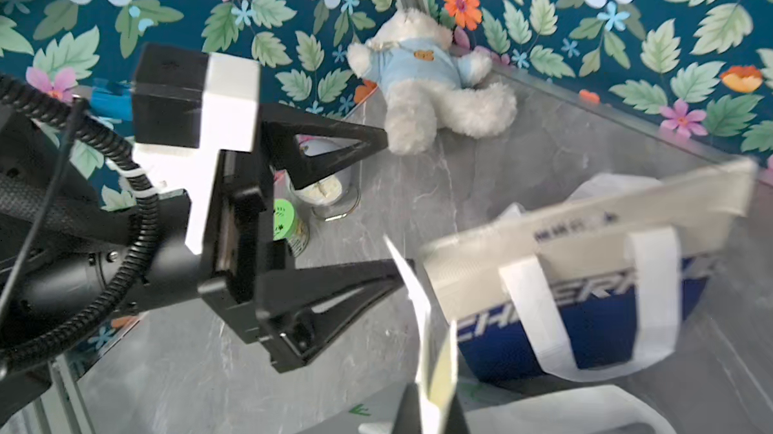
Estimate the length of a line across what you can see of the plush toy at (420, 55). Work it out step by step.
Actual span ≈ 20.4 cm
Opposite edges: (399, 11), (457, 132)
Apparent span = √((457 - 399)² + (132 - 11)²) = 134 px
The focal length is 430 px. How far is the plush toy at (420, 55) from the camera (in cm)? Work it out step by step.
Distance = focal length · actual span / apparent span = 430 · 20.4 / 134 = 65.5 cm
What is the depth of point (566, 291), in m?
0.27
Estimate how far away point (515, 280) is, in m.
0.26
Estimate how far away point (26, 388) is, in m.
0.21
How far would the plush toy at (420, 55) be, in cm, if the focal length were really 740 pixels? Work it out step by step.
Distance = focal length · actual span / apparent span = 740 · 20.4 / 134 = 112.7 cm
